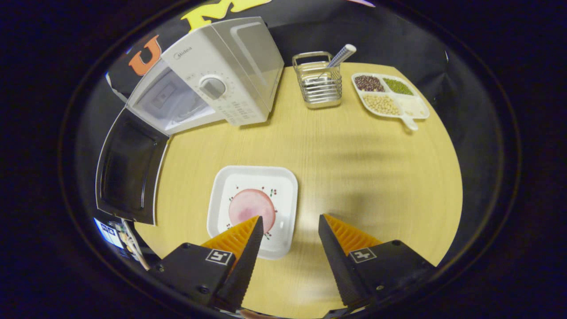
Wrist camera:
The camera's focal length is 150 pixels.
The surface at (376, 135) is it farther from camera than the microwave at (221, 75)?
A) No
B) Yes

B

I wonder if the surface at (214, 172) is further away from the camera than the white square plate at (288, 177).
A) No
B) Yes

B

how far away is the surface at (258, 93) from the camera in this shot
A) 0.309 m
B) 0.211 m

B

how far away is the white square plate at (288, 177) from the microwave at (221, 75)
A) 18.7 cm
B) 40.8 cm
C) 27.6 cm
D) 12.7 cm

A

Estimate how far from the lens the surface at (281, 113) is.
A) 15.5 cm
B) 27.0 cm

B

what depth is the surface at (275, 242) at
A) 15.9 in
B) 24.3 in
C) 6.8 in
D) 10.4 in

C

